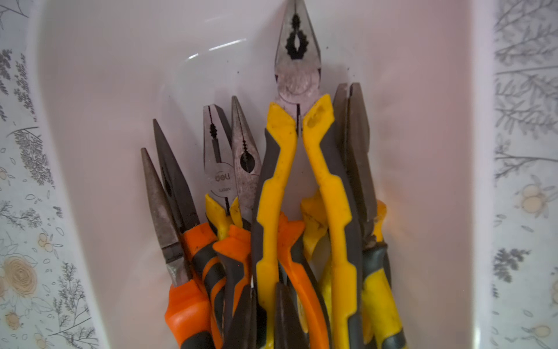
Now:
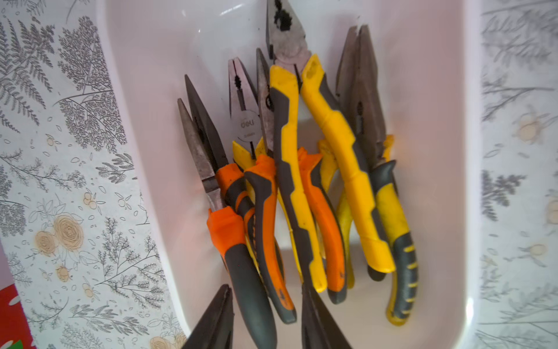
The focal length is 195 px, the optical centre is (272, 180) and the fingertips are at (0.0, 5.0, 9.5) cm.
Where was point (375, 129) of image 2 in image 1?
[365, 207]
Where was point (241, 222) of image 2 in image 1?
[205, 302]
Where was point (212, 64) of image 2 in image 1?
[187, 107]
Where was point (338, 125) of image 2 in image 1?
[334, 195]
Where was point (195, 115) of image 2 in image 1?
[162, 165]
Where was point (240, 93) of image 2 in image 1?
[215, 143]
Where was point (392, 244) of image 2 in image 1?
[381, 344]
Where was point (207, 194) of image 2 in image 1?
[168, 264]
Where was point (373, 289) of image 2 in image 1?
out of view
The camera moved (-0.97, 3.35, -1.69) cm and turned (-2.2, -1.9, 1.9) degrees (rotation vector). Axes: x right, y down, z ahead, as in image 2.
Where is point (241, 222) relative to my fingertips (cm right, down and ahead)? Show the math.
Same point in image 1: (205, 302)
Lens distortion: small
Without the rotation = (205, 302) rotated by (2.2, 1.9, -1.9) degrees = (217, 293)
Parallax in y = 293 − 222 = 71 px
Pixels from centre = 293 − 180 = 113 px
Depth = (focal length × move down − pixels from centre × move ahead) / parallax = (195 × 3.35 − 113 × (-1.69)) / 71 = (653.25 − (-190.97)) / 71 = 844.22 / 71 = 11.9 cm
Right of the camera ≈ -1.9 cm
Down from the camera ≈ 2.4 cm
From the fingertips = (right, down, depth) − fingertips = (-1.9, 2.4, 11.9) − (0.0, 5.0, 9.5) = (-1.9, -2.6, 2.4) cm
If I closed now, would that point be between the fingertips? no
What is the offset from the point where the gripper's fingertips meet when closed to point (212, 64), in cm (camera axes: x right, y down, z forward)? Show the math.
Same point in image 1: (187, 107)
Lens distortion: small
Without the rotation = (187, 107) rotated by (2.2, 1.9, -1.9) degrees = (191, 102)
Parallax in y = 102 − 64 = 38 px
Pixels from centre = 102 − 180 = -78 px
Depth = (focal length × move down − pixels from centre × move ahead) / parallax = (195 × 3.35 − (-78) × (-1.69)) / 38 = (653.25 − 131.82) / 38 = 521.43 / 38 = 13.7 cm
Right of the camera ≈ -4.2 cm
Down from the camera ≈ -7.7 cm
From the fingertips = (right, down, depth) − fingertips = (-4.2, -7.7, 13.7) − (0.0, 5.0, 9.5) = (-4.2, -12.7, 4.2) cm
If I closed now, would that point be between the fingertips? no
